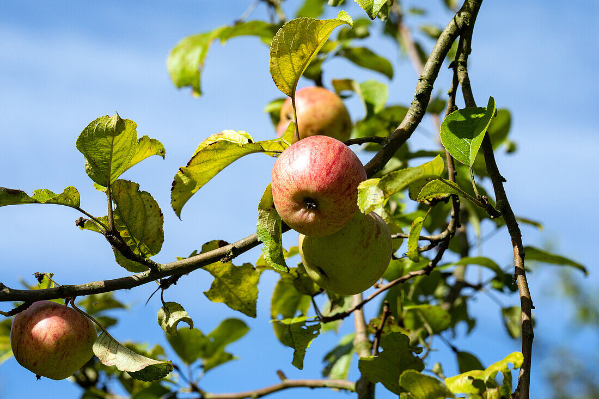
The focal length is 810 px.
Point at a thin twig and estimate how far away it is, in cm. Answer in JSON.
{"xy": [510, 222], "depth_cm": 53.2}
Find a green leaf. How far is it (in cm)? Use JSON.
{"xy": [216, 161], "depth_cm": 56.2}
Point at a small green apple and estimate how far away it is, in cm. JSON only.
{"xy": [349, 255], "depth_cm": 55.8}
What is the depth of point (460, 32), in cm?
61.4
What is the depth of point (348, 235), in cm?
55.6
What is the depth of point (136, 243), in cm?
57.1
